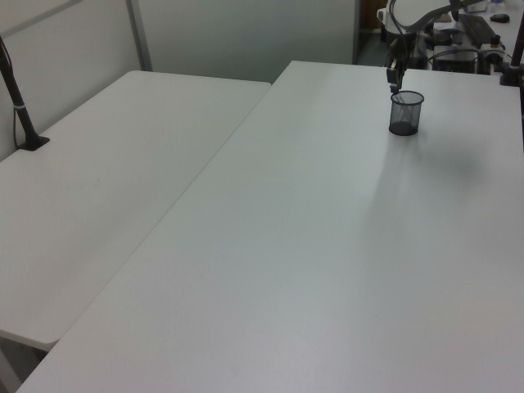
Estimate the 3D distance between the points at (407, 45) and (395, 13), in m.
0.175
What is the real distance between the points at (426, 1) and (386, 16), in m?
0.203
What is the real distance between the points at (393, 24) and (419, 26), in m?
0.145
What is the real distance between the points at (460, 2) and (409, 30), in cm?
13.7
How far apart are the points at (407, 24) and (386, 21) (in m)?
0.156
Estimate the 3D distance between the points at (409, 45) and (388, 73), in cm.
8.5
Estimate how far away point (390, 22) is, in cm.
124.9
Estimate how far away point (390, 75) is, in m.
1.323
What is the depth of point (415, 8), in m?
1.083
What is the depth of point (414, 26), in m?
1.113
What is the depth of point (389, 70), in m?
1.307
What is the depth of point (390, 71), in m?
1.305
